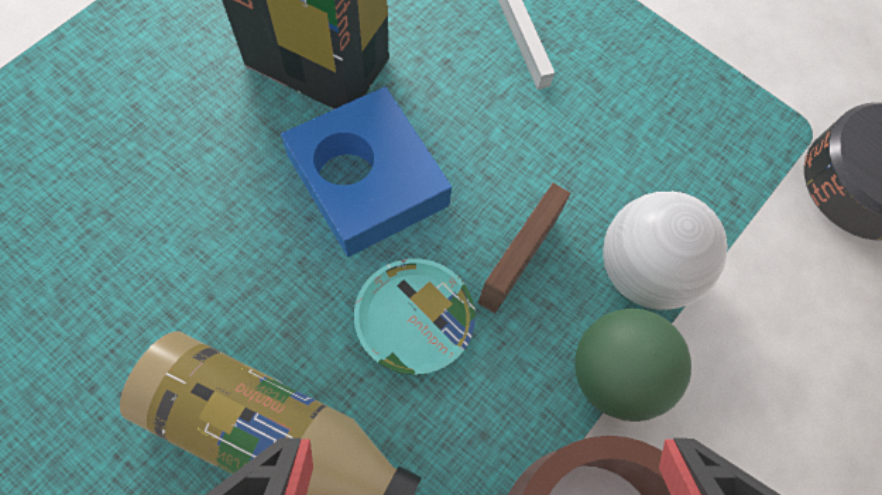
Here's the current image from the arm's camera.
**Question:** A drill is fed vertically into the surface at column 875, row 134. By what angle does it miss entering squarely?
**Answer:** 0 degrees

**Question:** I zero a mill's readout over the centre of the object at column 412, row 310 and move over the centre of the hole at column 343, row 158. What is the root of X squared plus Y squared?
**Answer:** 101 mm

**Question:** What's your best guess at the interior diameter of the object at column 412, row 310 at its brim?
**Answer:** 64 mm

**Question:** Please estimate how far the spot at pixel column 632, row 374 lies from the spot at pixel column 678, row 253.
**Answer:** 69 mm

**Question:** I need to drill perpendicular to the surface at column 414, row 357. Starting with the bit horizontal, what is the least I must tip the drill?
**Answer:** 88 degrees

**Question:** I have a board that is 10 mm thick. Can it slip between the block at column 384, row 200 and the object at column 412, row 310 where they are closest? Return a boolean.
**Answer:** True

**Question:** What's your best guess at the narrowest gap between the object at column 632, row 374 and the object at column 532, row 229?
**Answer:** 48 mm

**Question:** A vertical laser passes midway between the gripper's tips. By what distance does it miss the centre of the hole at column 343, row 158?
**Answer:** 196 mm

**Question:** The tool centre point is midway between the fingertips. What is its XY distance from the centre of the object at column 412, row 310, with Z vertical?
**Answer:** 97 mm

